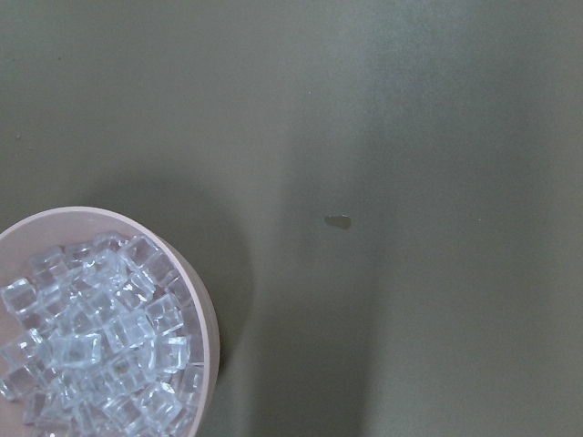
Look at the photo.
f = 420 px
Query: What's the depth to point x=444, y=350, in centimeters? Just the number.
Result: 32.3
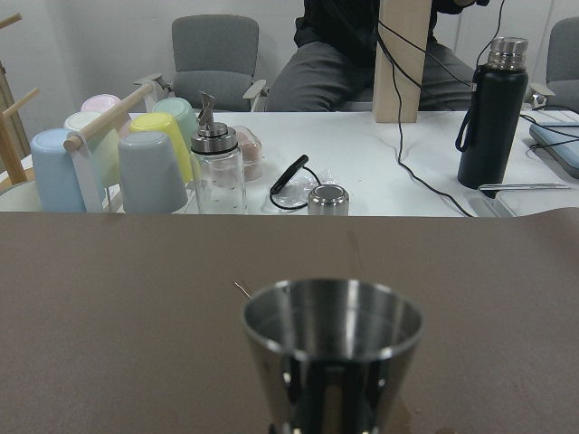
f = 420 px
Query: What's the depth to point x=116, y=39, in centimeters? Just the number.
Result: 207.2
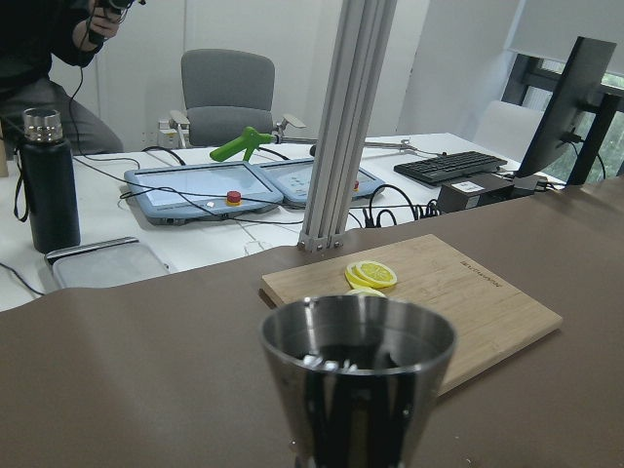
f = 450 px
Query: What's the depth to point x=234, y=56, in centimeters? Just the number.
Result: 201.7
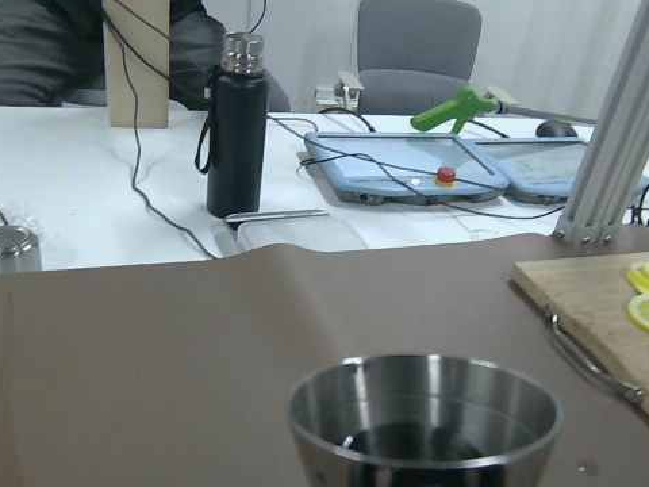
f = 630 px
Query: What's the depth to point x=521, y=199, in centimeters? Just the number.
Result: 101.8
